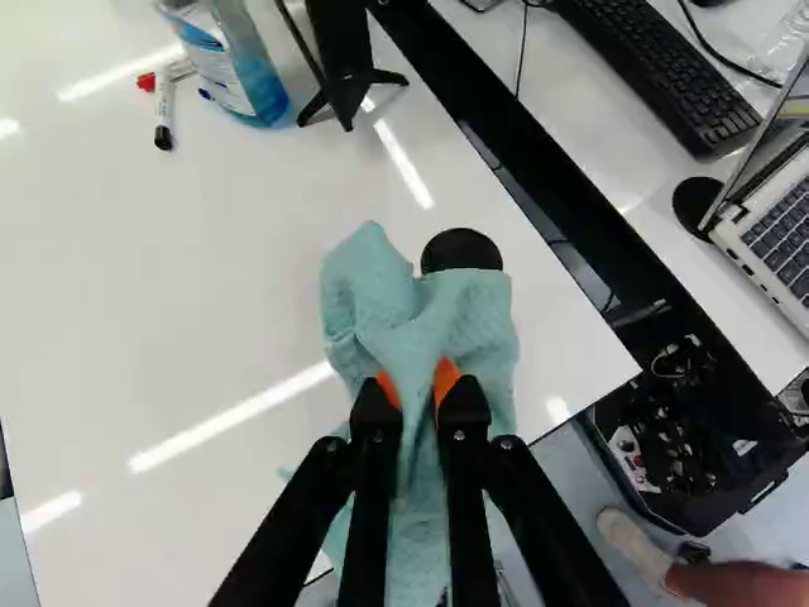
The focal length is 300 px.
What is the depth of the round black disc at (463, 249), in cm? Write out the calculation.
Actual span ~ 8.1 cm
Edges: (423, 251), (496, 249)
Span in pixels = sqrt((496 - 423)**2 + (251 - 249)**2) = 73 px
Depth = focal length * actual span / span in pixels = 300 * 8.1 / 73 = 33.3 cm
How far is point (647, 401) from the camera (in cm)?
87.7
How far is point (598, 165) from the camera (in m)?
0.360
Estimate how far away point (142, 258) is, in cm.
33.6
